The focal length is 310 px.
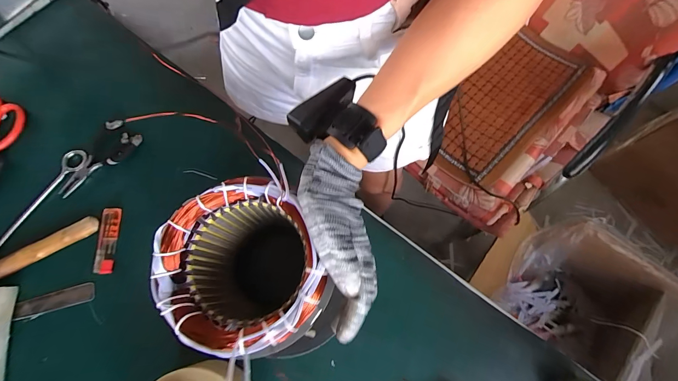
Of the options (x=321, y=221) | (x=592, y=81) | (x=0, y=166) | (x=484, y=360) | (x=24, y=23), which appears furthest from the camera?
(x=592, y=81)

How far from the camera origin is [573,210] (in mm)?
1166

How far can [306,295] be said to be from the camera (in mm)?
246

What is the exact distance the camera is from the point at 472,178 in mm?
660

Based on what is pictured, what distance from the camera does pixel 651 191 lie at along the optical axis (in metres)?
1.078

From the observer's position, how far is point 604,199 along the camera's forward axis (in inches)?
45.38

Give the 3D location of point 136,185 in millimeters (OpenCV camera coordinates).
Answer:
(-288, -7, 447)

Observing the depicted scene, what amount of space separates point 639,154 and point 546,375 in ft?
3.332

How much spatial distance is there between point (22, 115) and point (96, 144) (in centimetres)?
12.6

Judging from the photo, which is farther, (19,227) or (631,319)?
(631,319)

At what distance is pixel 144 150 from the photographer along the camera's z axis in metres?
0.464

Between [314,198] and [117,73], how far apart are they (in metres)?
0.493

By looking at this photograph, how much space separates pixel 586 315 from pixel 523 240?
0.333 m

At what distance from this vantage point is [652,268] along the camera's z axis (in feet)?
2.298

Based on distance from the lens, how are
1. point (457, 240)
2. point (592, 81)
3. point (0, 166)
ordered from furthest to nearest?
point (457, 240) → point (592, 81) → point (0, 166)

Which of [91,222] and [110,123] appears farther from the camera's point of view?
[110,123]

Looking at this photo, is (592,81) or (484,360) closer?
(484,360)

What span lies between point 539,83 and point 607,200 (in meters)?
0.744

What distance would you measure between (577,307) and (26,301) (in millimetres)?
1218

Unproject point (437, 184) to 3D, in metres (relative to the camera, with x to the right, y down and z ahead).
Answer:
(0.221, -0.014, 0.707)

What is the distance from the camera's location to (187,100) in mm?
549

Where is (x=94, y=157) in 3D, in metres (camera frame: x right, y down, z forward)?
(-0.344, -0.047, 0.442)

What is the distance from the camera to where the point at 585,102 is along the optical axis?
28.15 inches
